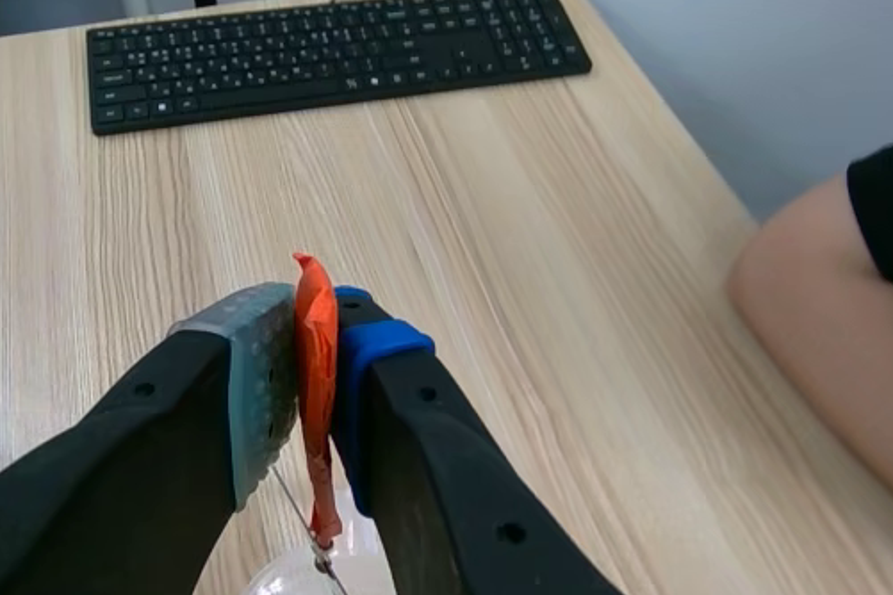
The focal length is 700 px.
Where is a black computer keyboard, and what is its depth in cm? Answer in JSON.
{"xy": [227, 66], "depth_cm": 57.1}
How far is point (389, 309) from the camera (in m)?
0.466
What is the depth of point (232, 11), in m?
0.632
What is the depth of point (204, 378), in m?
0.093
